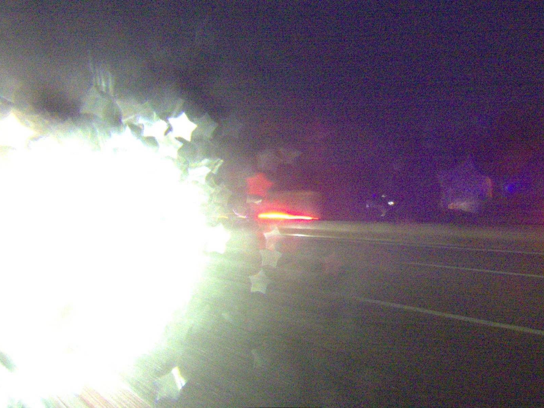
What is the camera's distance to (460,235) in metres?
12.1

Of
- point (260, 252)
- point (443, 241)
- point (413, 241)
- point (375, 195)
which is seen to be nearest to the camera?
point (260, 252)

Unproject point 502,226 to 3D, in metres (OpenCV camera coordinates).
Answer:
(7.86, 0.75, 11.26)

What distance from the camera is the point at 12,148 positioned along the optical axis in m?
3.64

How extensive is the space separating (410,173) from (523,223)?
28258 millimetres

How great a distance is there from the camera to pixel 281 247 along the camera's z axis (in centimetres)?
1258

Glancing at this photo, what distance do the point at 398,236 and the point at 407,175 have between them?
29003mm

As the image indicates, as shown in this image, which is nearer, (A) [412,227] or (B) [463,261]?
(B) [463,261]

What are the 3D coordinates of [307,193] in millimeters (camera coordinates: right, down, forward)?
(4075, -1143, 37937)

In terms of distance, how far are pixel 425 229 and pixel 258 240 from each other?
704 cm

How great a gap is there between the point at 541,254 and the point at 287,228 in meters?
10.8

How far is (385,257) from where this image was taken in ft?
31.1

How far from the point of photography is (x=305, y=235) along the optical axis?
1667 cm

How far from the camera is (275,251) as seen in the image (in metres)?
11.3

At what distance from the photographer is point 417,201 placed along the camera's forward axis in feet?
132

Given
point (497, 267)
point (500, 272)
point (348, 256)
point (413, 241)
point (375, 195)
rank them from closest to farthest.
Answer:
point (500, 272)
point (497, 267)
point (348, 256)
point (413, 241)
point (375, 195)

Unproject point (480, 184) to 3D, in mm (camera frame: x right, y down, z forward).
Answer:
(22403, -2073, 35500)

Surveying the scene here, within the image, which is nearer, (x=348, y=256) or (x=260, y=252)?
(x=348, y=256)

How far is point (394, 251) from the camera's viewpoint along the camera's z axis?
33.8ft

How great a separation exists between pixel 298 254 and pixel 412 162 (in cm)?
3472

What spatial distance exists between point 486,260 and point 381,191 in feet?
119

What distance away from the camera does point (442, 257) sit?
9094 mm

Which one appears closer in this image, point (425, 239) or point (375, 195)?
point (425, 239)
